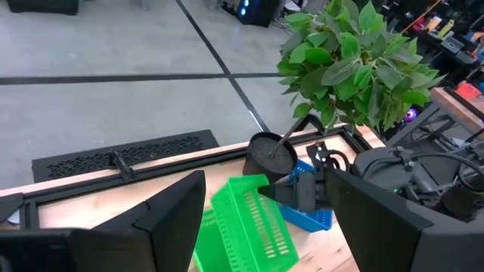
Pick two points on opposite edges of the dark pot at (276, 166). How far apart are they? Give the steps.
Physical size ≈ 12.1 cm
Edge pixels: (247, 150), (295, 165)
Apparent size = √((295 − 247)² + (165 − 150)²) = 50 px
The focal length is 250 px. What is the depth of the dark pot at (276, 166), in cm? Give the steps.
Distance = focal length × physical size / apparent size = 250 × 12.1 / 50 = 60.5 cm
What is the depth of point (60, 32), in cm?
197.6
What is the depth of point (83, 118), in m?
1.54
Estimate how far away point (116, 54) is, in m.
2.05
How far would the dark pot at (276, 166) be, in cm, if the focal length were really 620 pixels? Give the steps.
Distance = focal length × physical size / apparent size = 620 × 12.1 / 50 = 150.0 cm
